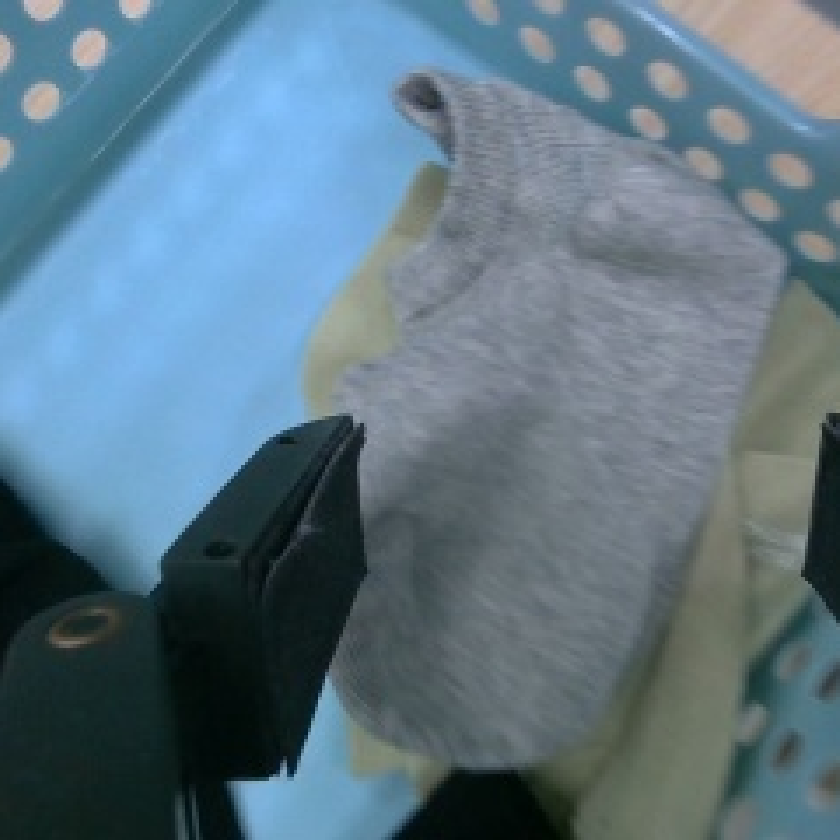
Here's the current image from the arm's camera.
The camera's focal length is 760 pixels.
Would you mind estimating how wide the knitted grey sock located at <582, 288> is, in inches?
About 2.9 in.
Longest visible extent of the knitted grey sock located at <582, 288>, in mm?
About 120 mm.
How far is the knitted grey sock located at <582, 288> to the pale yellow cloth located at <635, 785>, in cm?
About 9.8 cm.
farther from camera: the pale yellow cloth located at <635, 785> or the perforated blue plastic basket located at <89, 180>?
The perforated blue plastic basket.
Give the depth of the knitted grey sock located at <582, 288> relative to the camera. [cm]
About 15.8 cm.
